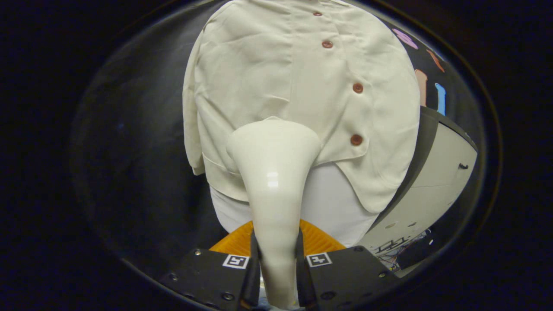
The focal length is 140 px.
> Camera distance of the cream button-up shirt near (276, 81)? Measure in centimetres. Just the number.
14
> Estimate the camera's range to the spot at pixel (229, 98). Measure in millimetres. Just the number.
154
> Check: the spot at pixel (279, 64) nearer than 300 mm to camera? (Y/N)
Y
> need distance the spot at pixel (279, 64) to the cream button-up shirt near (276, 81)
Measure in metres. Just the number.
0.03
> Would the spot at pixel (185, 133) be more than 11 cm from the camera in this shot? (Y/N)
Y
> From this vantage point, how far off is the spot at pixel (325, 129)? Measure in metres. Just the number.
0.15
